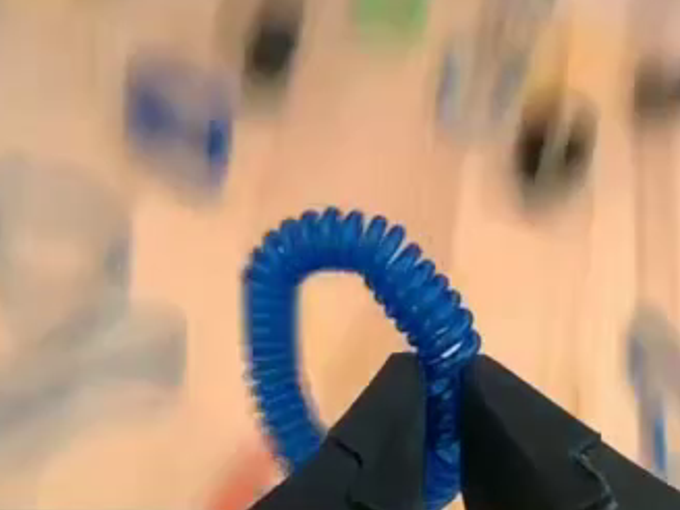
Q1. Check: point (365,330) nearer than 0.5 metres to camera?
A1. Yes

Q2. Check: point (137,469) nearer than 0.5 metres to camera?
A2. Yes

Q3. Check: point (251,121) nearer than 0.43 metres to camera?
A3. Yes

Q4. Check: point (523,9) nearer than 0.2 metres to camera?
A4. No

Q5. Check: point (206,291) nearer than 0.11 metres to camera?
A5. No

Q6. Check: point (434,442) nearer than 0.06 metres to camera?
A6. No

